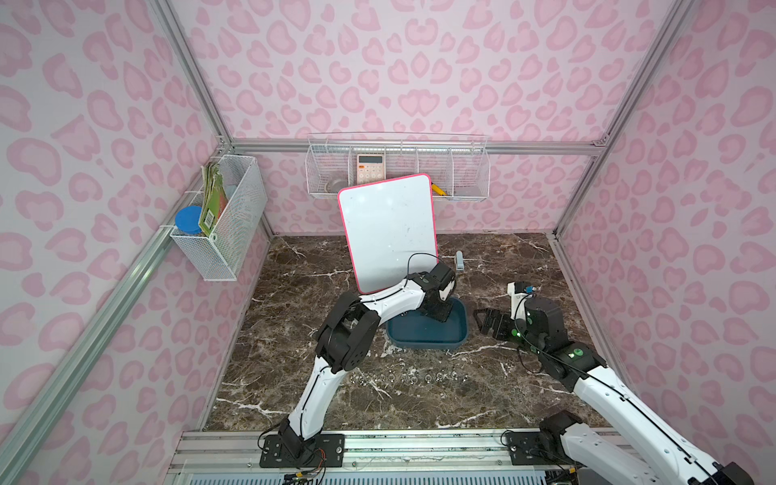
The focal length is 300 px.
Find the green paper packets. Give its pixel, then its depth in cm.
(219, 203), 74.7 cm
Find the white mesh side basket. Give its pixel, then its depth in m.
(221, 256), 0.742 m
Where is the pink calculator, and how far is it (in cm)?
(370, 167), 96.1 cm
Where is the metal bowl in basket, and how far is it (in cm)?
(332, 186), 94.7 cm
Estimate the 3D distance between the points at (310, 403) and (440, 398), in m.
0.376
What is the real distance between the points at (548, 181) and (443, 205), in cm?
38.3
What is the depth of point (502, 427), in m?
0.787
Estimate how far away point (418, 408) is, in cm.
81.6
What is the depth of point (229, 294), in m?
1.002
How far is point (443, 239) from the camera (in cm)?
122.1
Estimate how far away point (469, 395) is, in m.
0.836
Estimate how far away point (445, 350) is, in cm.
91.8
